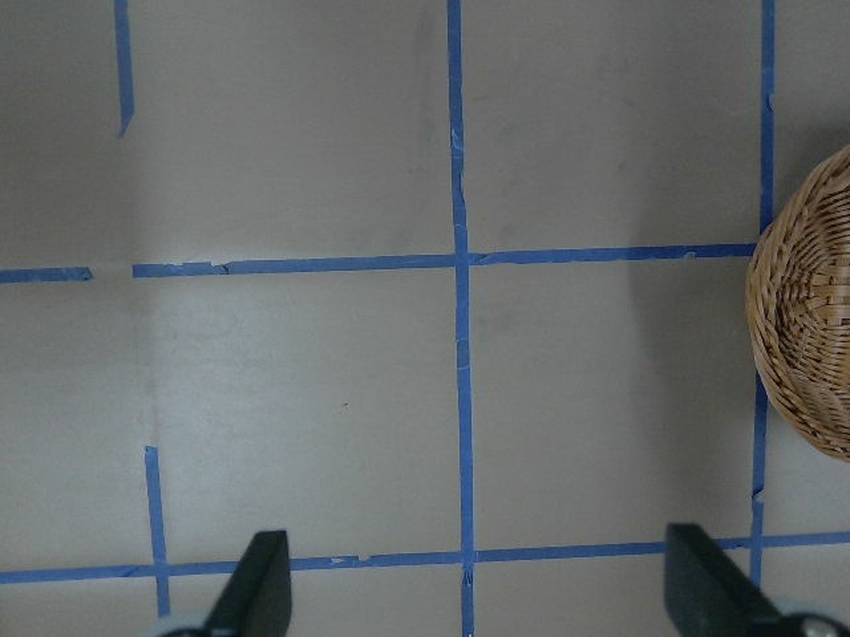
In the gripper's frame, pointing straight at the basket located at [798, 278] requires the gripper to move up.
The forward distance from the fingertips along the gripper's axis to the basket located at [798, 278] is 31.1 centimeters.
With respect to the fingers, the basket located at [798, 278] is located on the right.
